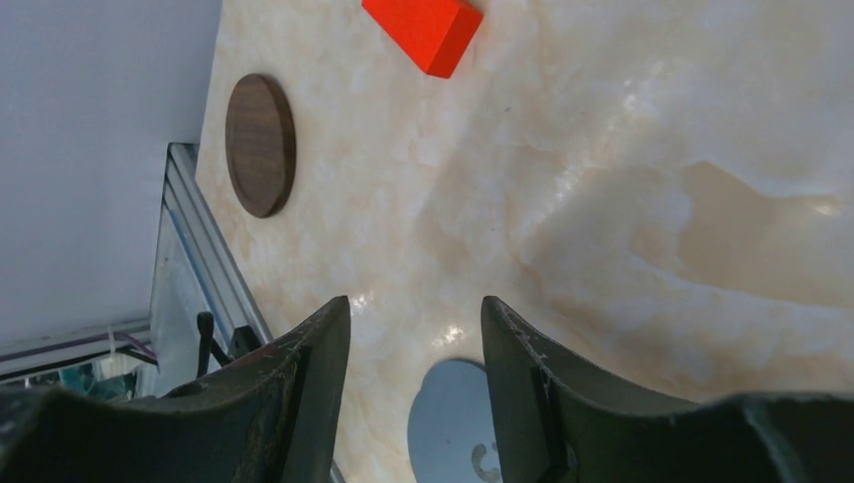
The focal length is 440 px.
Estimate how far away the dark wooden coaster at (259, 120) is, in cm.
26.8
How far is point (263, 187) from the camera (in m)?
0.273
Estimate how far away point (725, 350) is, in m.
0.109
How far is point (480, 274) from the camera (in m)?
0.163
